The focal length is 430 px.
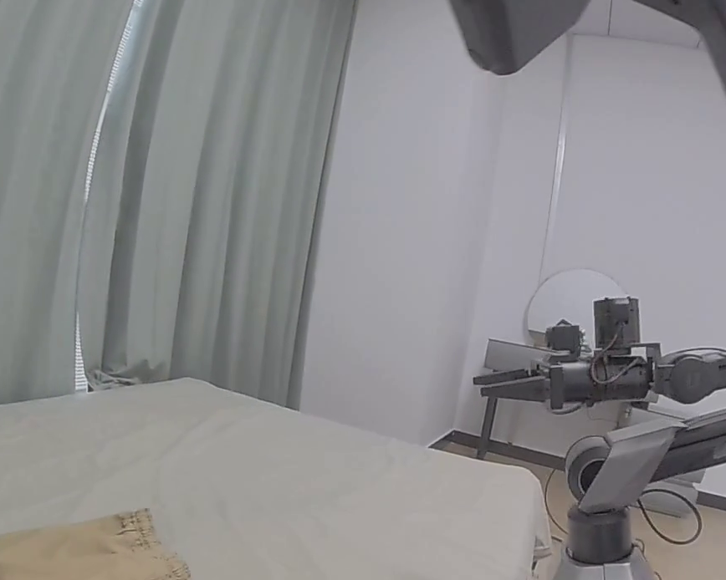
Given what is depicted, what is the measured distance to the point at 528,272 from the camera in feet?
9.00

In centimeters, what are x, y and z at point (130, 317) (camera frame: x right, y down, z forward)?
(-86.2, 7.0, 151.1)

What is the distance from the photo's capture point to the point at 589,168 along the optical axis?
2702 millimetres

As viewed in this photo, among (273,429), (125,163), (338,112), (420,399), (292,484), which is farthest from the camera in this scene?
(338,112)

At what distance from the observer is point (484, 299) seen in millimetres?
2791

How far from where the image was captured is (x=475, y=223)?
2.63 meters

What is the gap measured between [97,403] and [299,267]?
134.9 centimetres

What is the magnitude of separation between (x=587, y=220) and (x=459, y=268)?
0.98 m

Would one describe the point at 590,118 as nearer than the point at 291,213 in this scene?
No

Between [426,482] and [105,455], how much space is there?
0.77 metres

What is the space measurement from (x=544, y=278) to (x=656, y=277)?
724mm

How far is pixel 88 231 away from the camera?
4.426 feet

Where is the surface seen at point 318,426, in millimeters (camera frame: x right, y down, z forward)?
(-148, 440, 1358)

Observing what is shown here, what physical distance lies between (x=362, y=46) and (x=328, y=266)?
1372mm

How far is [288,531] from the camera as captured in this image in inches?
25.94

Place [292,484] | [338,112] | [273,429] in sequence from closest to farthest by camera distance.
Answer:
[292,484]
[273,429]
[338,112]

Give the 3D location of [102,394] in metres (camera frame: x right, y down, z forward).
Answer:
(-0.913, 0.323, 1.343)

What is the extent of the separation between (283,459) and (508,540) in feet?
1.88

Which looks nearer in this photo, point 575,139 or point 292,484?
point 292,484

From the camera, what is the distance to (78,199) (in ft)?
4.25

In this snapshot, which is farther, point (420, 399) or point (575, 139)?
point (575, 139)

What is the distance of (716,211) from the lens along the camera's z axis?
2346 millimetres

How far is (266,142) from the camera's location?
2.06 m
